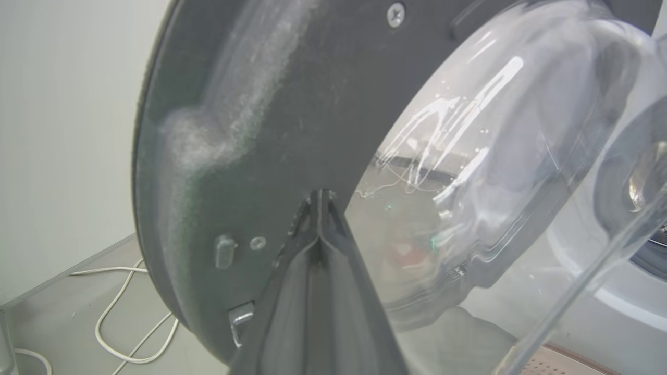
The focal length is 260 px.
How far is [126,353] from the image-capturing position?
53.9cm

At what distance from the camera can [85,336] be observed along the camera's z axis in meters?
0.572

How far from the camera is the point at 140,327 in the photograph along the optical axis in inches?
23.25

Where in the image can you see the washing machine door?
(234, 130)

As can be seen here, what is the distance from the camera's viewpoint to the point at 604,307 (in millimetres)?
399

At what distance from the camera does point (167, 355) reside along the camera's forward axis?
535mm

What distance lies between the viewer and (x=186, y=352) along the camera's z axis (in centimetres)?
54.4
